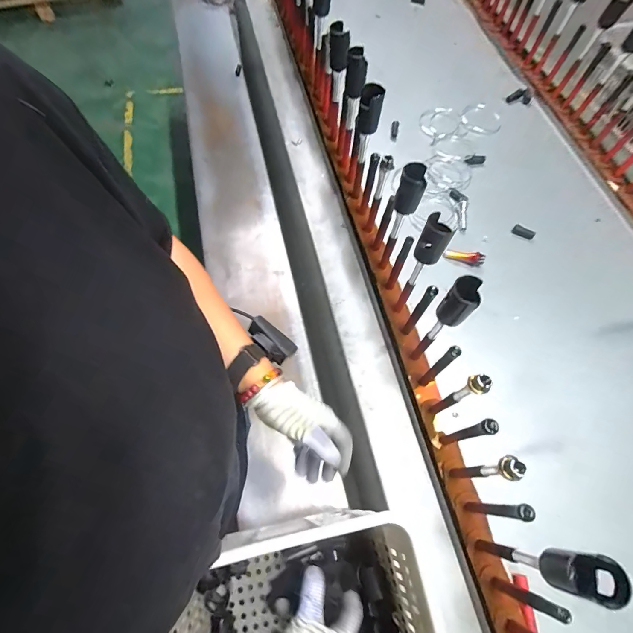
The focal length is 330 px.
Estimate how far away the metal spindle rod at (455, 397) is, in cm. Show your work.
Edge pixels: (427, 410), (492, 382)
True span ~ 10.8 cm
Span in the image = sqrt((492 - 427)**2 + (410 - 382)**2) = 71 px
Depth = focal length * true span / span in the image = 330 * 10.8 / 71 = 50.2 cm
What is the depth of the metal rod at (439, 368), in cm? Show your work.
Edge pixels: (420, 386), (459, 347)
True span ~ 9.1 cm
Span in the image = sqrt((459 - 420)**2 + (386 - 347)**2) = 55 px
Depth = focal length * true span / span in the image = 330 * 9.1 / 55 = 54.6 cm
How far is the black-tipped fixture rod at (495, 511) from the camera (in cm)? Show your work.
Edge pixels: (464, 508), (535, 511)
True span ~ 9.9 cm
Span in the image = sqrt((535 - 464)**2 + (511 - 508)**2) = 71 px
Depth = focal length * true span / span in the image = 330 * 9.9 / 71 = 46.0 cm
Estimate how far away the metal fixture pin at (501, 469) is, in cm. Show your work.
Edge pixels: (450, 469), (525, 473)
True span ~ 10.5 cm
Span in the image = sqrt((525 - 450)**2 + (473 - 469)**2) = 75 px
Depth = focal length * true span / span in the image = 330 * 10.5 / 75 = 46.2 cm
